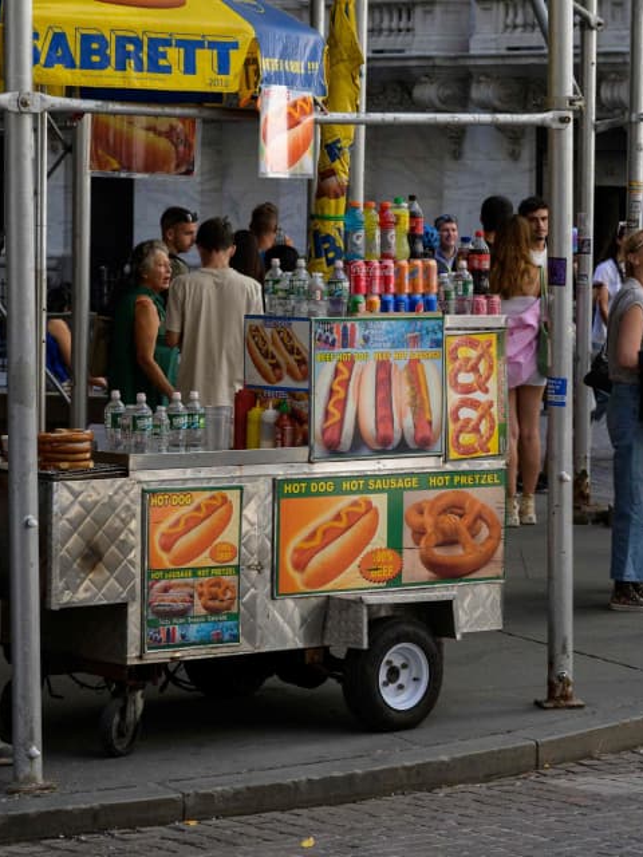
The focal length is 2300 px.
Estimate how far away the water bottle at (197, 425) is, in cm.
787.1
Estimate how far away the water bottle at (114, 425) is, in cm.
777.3
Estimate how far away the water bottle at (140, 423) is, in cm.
771.1
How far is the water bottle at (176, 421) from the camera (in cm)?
781.2
